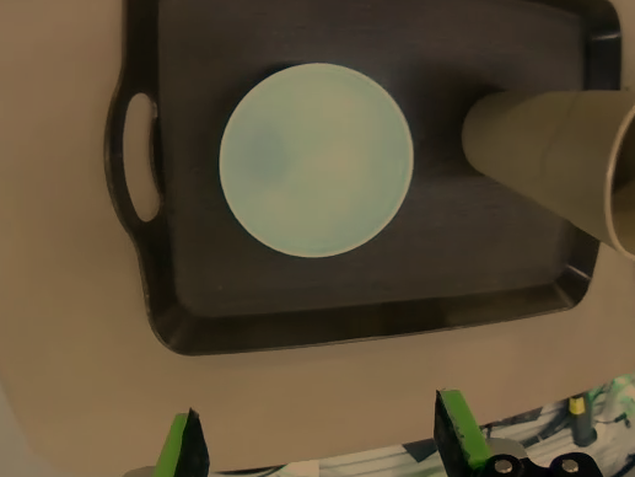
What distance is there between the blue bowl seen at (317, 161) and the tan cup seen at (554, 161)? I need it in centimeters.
15.3 centimeters

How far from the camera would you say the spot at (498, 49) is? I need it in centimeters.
32.6 centimeters

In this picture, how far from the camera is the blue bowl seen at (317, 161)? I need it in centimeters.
29.9 centimeters

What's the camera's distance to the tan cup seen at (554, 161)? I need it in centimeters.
22.9 centimeters

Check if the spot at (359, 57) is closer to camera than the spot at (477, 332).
Yep

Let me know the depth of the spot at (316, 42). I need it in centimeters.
29.1 centimeters

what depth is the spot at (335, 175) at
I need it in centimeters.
30.1 centimeters

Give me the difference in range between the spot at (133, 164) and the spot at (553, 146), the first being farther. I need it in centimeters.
5.7 centimeters

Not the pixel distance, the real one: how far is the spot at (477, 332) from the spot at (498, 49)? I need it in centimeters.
26.9 centimeters

